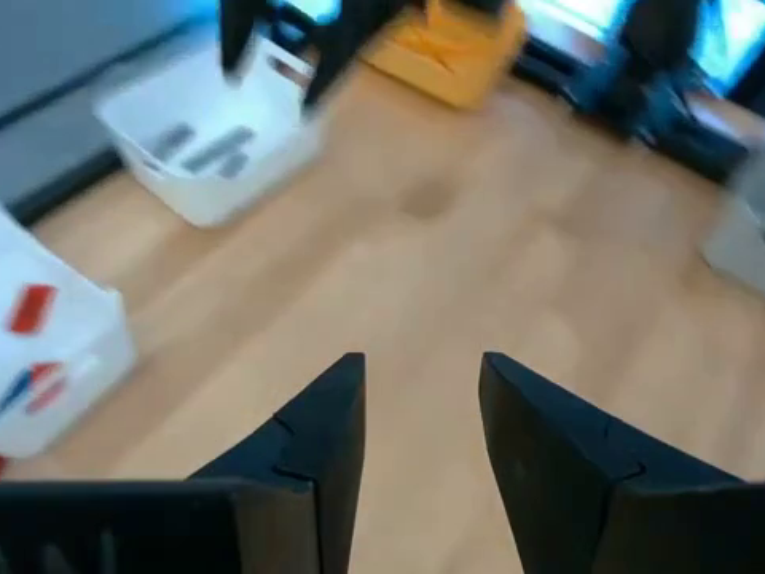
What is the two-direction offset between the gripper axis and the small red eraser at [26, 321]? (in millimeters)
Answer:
The gripper should go 306 mm to the left and 117 mm down.
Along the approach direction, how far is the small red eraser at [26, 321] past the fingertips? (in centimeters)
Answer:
Still 30.3 cm.
